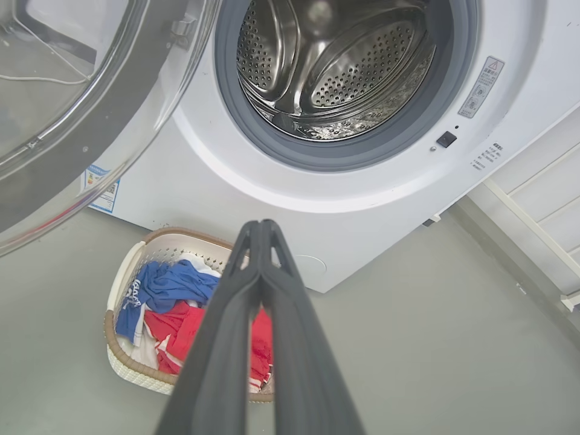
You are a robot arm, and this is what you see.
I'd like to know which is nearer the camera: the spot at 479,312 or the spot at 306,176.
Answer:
spot at 306,176
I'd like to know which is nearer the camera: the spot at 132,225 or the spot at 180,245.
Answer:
spot at 180,245
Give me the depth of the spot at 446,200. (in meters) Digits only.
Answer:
0.532
